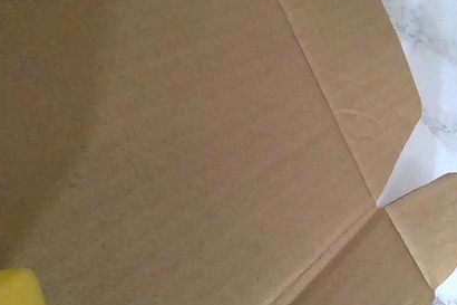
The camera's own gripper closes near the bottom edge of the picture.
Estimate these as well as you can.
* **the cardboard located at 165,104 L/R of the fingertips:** left
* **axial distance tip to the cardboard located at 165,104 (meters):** 0.06
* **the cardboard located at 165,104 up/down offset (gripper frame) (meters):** 0.02 up
